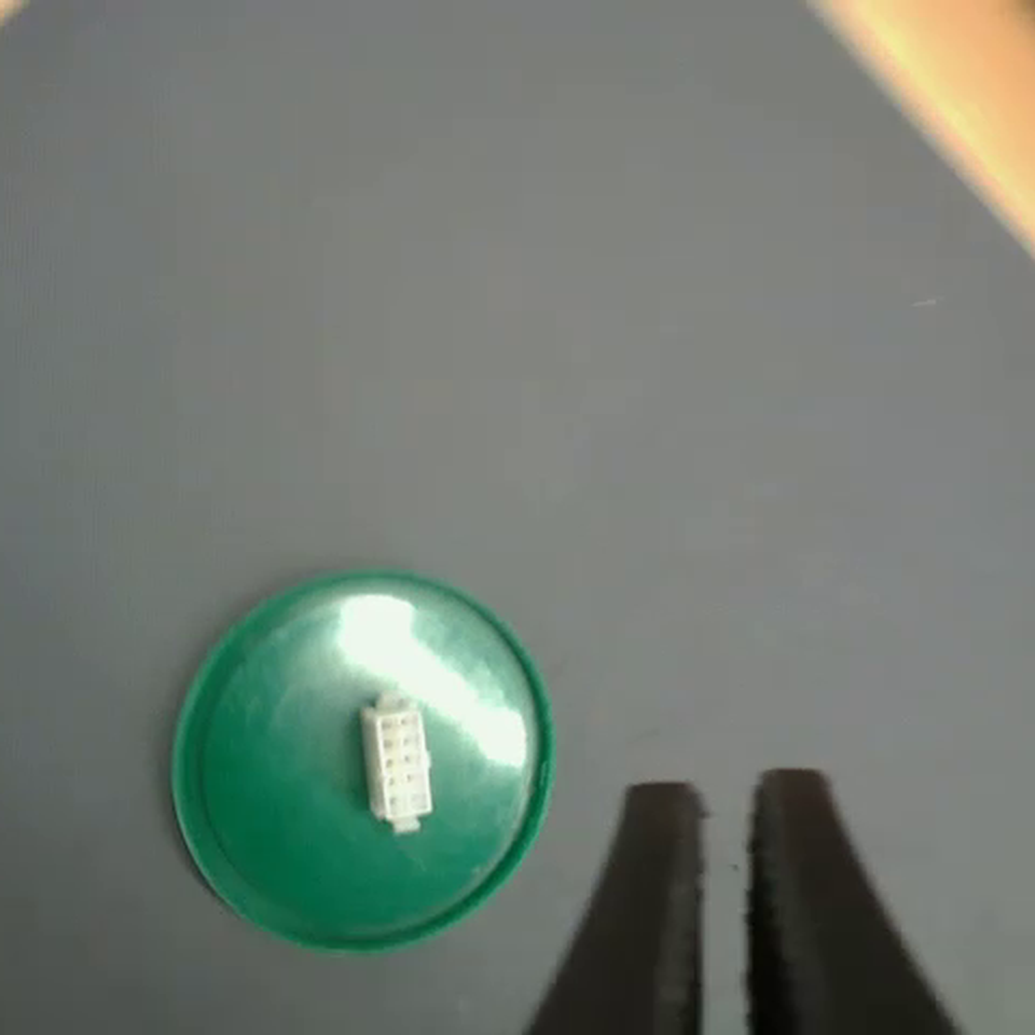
1. What's the length of the vector from the white terminal at column 393, row 727 to the green lid at column 287, row 842 in mm? Tell me briefly.
Roughly 35 millimetres.
2. Planning a pinch grasp on the white terminal at column 393, row 727: how wide is it in mm? Tell me briefly.
Roughly 14 millimetres.
3. How wide does the green lid measure in mm? Tell me briefly.
I'd say 86 millimetres.
4. longest dimension the white terminal at column 393, row 727
I need it in mm. Tell me briefly.
It comes to about 32 millimetres.
